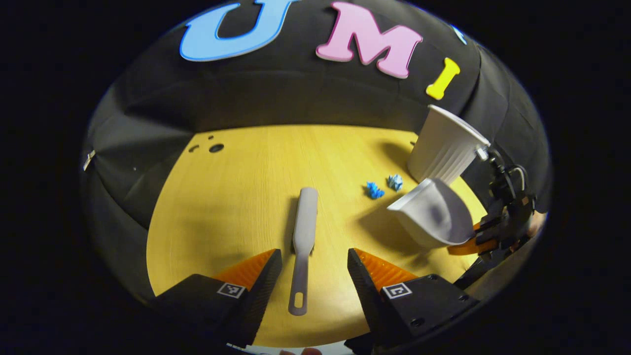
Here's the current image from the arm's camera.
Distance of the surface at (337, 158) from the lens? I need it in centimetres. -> From the lens, the surface at (337, 158) is about 49.6 centimetres away.
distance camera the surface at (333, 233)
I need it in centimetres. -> The surface at (333, 233) appears at a camera distance of 30.3 centimetres.
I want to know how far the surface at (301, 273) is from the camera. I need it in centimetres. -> The distance from the camera to the surface at (301, 273) is 17.2 centimetres.
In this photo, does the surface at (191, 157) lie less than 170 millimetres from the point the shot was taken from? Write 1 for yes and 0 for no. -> 0
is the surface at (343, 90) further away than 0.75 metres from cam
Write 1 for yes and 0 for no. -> 0
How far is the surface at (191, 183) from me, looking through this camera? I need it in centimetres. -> The distance between the lens and the surface at (191, 183) is 33.0 centimetres.
